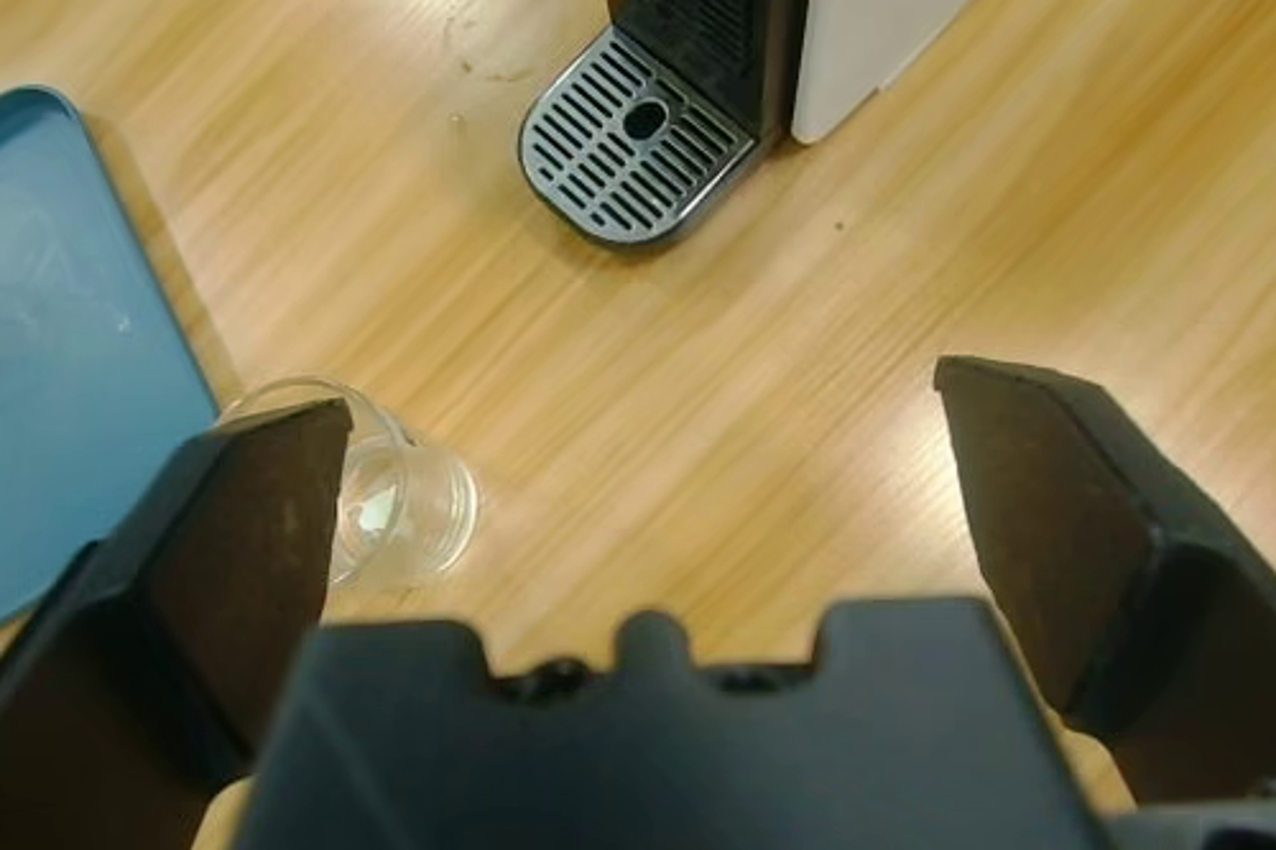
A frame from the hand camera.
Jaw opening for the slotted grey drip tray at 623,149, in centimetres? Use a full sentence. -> The true width of the slotted grey drip tray at 623,149 is 8.4 cm.
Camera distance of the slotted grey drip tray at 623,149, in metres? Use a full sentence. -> Seen from the camera, the slotted grey drip tray at 623,149 lies at a depth of 0.314 m.
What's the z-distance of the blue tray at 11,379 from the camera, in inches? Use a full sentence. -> The depth of the blue tray at 11,379 is 13.8 in.
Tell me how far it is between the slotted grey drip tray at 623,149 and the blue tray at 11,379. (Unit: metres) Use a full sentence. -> The vector from the slotted grey drip tray at 623,149 to the blue tray at 11,379 has a length of 0.304 m.
